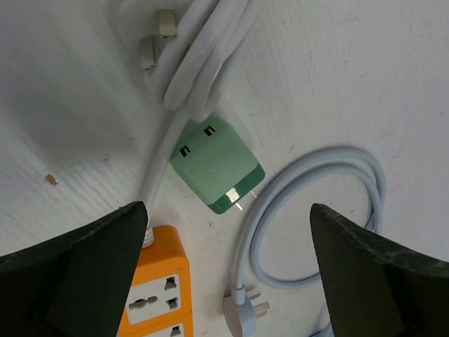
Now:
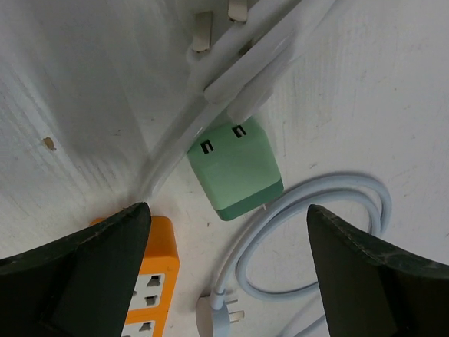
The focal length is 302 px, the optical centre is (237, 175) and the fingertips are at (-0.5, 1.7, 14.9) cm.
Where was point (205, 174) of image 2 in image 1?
[188, 174]
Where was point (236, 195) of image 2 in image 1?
[221, 187]
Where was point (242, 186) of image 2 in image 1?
[225, 178]
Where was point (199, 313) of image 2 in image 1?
[227, 314]
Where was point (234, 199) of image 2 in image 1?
[221, 192]
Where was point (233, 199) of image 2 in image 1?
[220, 192]
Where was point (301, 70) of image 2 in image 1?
[251, 65]
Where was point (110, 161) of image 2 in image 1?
[106, 184]
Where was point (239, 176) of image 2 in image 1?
[219, 169]
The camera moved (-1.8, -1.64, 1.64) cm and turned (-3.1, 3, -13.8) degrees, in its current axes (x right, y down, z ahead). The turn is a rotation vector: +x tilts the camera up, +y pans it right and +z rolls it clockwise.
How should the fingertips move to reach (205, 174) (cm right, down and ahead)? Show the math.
Match in image 1: (188, 174)
Lens distortion: small
Corrected for the turn = (188, 174) rotated by (3.1, -3, 13.8) degrees = (175, 144)
Disparity in x = 175 - 205 = -30 px
Pixels from centre = 175 - 237 = -62 px
Depth = (focal length × move right - pixels from centre × move ahead) / disparity = (302 × (-1.8) - (-62) × 1.64) / (-30) = (-543.6 - (-101.68)) / (-30) = -441.92 / (-30) = 14.7 cm
Right of the camera = (x - centre x) × depth / focal length = (205 - 237) × 14.7 / 302 = -1.6 cm
Down from the camera = (y - centre y) × depth / focal length = (174 - 175) × 14.7 / 302 = 0.0 cm
Offset = (right, down, depth) - fingertips = (-1.6, 0.0, 14.7) - (-0.5, 1.7, 14.9) = (-1.1, -1.7, -0.2) cm
Between the fingers? maybe
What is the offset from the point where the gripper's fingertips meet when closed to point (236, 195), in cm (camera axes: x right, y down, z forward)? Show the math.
Match in image 1: (221, 187)
Lens distortion: small
Corrected for the turn = (221, 187) rotated by (3.1, -3, 13.8) degrees = (205, 165)
Disparity in x = 205 - 236 = -31 px
Pixels from centre = 205 - 237 = -32 px
Depth = (focal length × move right - pixels from centre × move ahead) / disparity = (302 × (-1.8) - (-32) × 1.64) / (-31) = (-543.6 - (-52.48)) / (-31) = -491.12 / (-31) = 15.8 cm
Right of the camera = (x - centre x) × depth / focal length = (236 - 237) × 15.8 / 302 = -0.1 cm
Down from the camera = (y - centre y) × depth / focal length = (195 - 175) × 15.8 / 302 = 1.0 cm
Offset = (right, down, depth) - fingertips = (-0.1, 1.0, 15.8) - (-0.5, 1.7, 14.9) = (0.4, -0.7, 0.9) cm
Between the fingers? maybe
